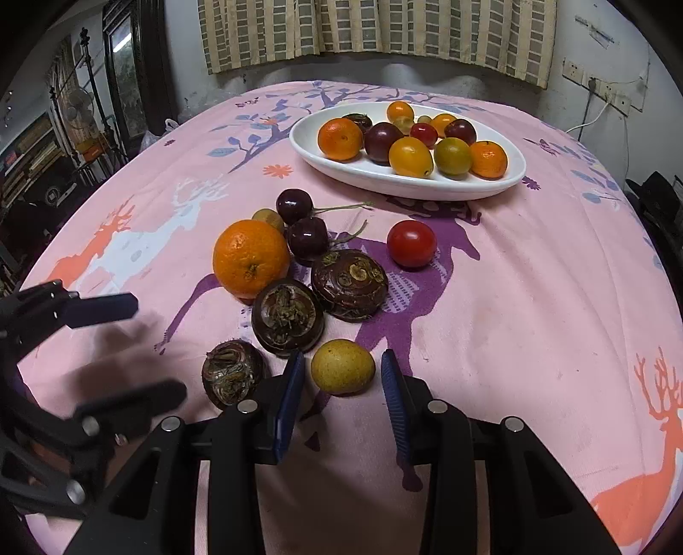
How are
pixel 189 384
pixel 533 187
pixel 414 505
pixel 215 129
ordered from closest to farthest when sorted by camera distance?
pixel 414 505 < pixel 189 384 < pixel 533 187 < pixel 215 129

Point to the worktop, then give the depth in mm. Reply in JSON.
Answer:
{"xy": [534, 298], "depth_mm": 138}

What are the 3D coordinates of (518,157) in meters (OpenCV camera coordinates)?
(0.188, -0.143, 0.208)

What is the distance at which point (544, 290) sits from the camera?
0.443ft

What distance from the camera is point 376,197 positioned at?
0.21 m

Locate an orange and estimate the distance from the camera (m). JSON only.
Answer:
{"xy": [251, 258], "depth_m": 0.127}

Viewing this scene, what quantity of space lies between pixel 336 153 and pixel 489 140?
0.20 metres

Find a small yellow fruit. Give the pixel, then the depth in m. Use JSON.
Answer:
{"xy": [343, 366], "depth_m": 0.107}

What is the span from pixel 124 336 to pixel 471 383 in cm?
22.7

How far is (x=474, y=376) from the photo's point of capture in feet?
0.39

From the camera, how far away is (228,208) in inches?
8.38

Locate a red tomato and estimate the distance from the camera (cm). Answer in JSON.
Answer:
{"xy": [411, 243], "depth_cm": 15.2}

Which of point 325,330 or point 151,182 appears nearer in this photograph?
point 325,330

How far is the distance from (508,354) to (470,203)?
0.433ft

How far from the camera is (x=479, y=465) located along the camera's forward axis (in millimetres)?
91

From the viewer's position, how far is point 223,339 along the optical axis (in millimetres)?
139

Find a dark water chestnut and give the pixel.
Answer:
(286, 316)

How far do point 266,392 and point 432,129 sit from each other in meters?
0.30

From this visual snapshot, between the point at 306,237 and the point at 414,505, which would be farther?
the point at 306,237

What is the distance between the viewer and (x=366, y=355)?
0.370 ft

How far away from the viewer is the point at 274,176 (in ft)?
0.79

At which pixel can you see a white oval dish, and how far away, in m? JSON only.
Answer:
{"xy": [376, 174], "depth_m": 0.170}

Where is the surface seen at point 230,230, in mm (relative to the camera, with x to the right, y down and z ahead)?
(-63, -34, 136)
